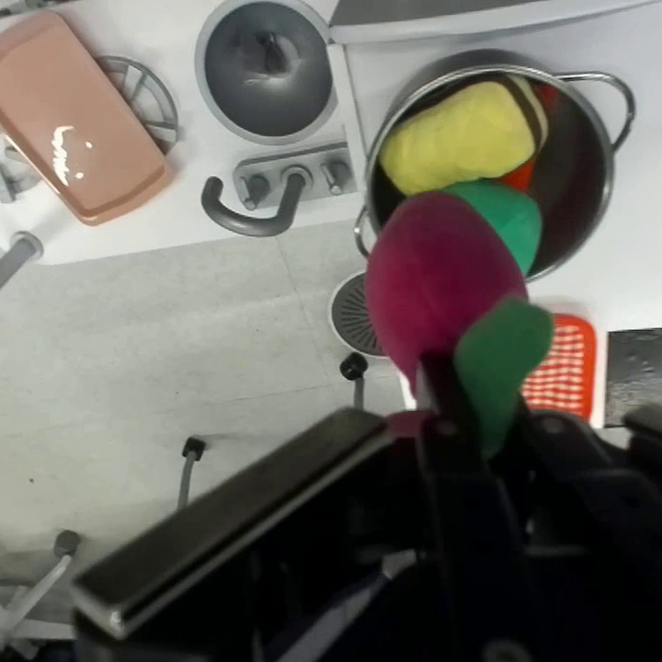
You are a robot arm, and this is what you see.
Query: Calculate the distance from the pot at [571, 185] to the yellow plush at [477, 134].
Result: 2.5 inches
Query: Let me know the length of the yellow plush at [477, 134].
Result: 3.2 inches
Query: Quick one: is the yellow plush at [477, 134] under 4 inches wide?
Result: yes
